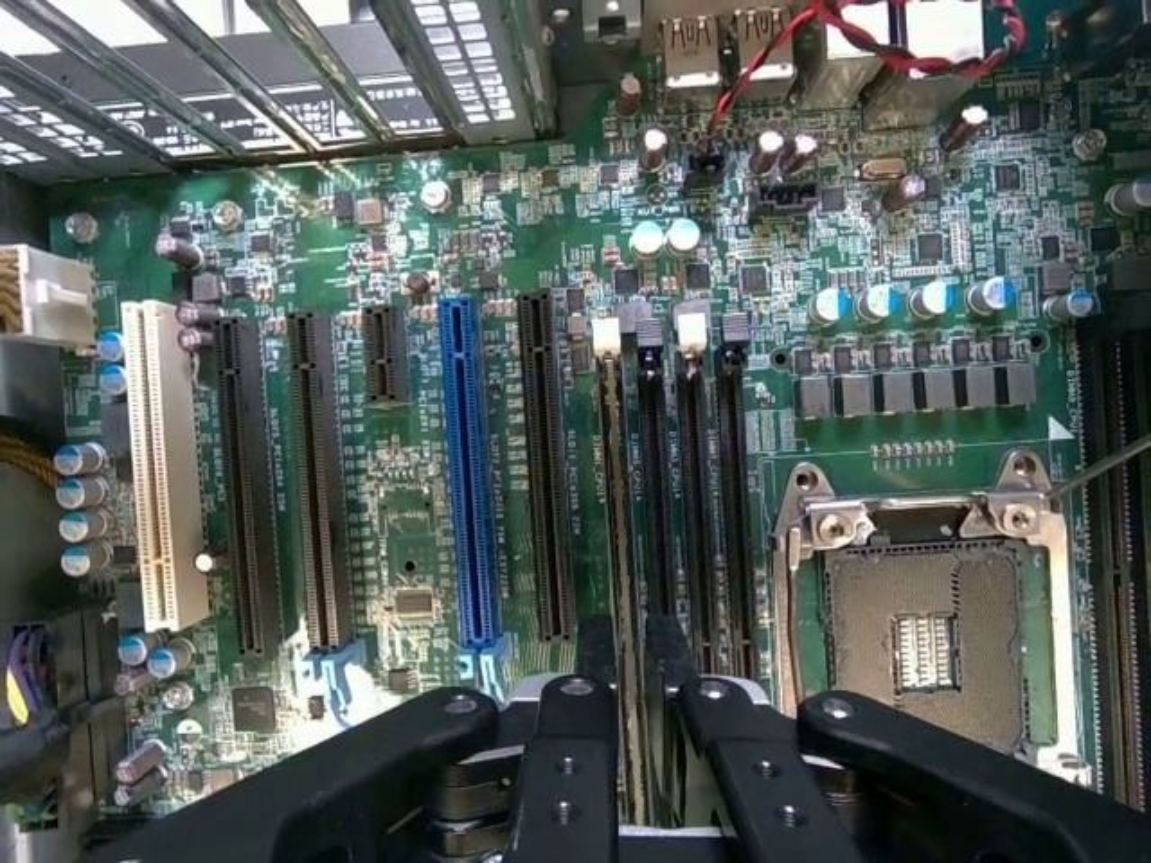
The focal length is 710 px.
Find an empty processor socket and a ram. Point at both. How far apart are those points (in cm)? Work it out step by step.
Empty processor socket: pixel (927, 631), depth ≈ 18.5 cm
Ram: pixel (621, 522), depth ≈ 18.8 cm
Gap across the image ≈ 8.6 cm
Depth gap = 18.8 − 18.5 = 0.3 cm
Straight-line distance = √(gap across the image² + depth gap²) = √(8.6² + 0.3²) = 8.6 cm
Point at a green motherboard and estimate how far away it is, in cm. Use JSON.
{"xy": [396, 538], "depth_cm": 19.5}
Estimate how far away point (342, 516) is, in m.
0.195
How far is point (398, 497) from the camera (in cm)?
19.5
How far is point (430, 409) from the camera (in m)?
0.194
